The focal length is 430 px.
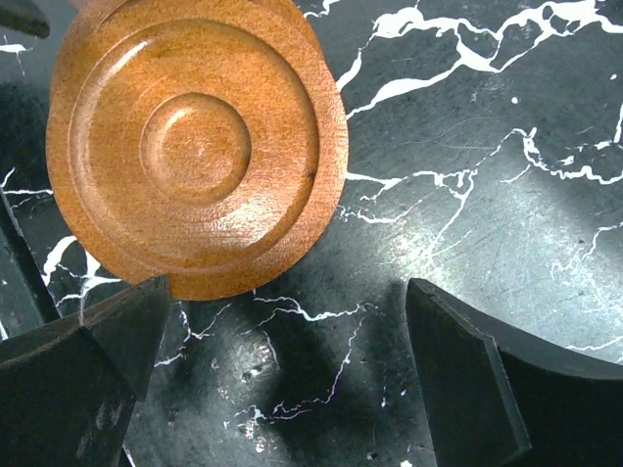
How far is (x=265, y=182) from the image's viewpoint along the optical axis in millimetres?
153

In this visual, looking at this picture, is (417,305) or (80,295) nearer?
(417,305)

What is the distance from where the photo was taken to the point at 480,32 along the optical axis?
0.176 metres

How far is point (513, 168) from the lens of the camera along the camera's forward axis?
17.0 centimetres

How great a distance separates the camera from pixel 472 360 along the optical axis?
0.091 metres

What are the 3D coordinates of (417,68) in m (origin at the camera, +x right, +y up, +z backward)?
(0.044, 0.068, -0.176)

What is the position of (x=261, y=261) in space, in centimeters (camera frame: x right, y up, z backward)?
(-1.8, -1.0, -15.3)

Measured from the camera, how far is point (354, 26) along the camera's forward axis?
0.180m

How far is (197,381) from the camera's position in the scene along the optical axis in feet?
0.559

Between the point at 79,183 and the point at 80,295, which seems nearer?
the point at 79,183

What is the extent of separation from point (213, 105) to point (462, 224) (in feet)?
0.349

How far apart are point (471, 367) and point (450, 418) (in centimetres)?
2.2

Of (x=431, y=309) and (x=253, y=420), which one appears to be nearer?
(x=431, y=309)

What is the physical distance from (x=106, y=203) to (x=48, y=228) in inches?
1.91

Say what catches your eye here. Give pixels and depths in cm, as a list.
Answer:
- top coaster [194,145]: 15.6 cm

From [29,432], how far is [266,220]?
0.096m

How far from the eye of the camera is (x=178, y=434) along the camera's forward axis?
6.65 inches

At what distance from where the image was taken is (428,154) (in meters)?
0.173
